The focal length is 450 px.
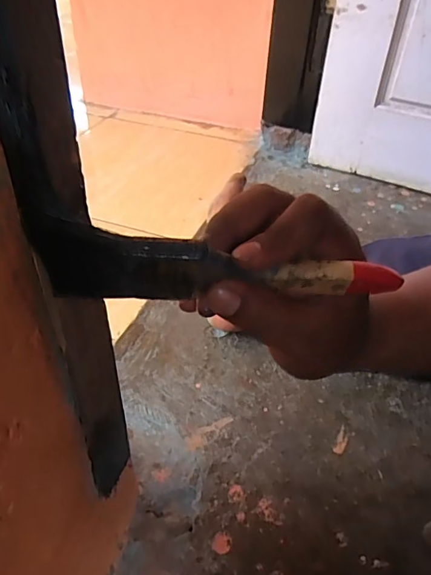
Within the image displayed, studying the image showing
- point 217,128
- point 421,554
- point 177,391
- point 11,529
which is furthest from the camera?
point 217,128

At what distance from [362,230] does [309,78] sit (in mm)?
351

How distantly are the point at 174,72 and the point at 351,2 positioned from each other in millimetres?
487

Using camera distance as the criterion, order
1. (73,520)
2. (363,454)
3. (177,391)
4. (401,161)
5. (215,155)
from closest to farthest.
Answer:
(73,520)
(363,454)
(177,391)
(401,161)
(215,155)

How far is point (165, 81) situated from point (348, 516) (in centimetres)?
100.0

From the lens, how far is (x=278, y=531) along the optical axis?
0.39 metres

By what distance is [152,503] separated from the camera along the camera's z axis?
1.321ft

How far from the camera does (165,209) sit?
782mm

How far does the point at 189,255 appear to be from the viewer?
0.657 ft

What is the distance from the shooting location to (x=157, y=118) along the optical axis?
42.45 inches

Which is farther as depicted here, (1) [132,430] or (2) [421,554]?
(1) [132,430]

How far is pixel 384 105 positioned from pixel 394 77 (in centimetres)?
4.5

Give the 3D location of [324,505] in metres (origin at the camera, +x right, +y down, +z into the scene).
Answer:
(0.096, 0.193, 0.403)

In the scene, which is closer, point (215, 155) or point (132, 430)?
point (132, 430)

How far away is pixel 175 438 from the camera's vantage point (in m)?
0.45

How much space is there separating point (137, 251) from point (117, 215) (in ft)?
1.92

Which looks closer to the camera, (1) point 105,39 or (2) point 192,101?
(1) point 105,39

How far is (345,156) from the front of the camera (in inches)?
32.79

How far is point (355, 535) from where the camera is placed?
38.5 cm

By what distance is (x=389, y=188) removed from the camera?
2.695 feet

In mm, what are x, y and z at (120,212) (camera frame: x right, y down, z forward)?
(-160, -127, 763)

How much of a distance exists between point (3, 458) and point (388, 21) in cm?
76.1

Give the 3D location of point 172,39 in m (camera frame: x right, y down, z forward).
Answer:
(-0.093, -0.542, 0.993)
